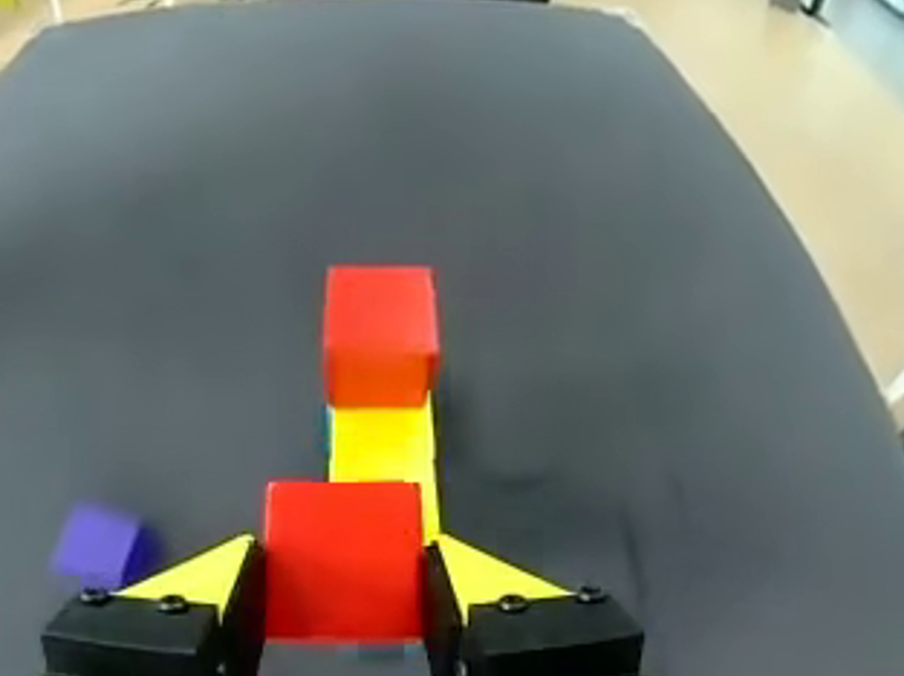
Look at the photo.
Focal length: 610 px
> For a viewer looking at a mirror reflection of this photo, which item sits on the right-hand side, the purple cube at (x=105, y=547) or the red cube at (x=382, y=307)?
the purple cube
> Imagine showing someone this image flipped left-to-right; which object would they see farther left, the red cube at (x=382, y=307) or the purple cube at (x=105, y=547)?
the red cube
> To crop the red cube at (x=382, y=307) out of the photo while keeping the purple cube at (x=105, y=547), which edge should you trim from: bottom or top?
top
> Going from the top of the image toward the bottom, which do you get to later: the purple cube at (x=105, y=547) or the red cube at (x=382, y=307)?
the purple cube
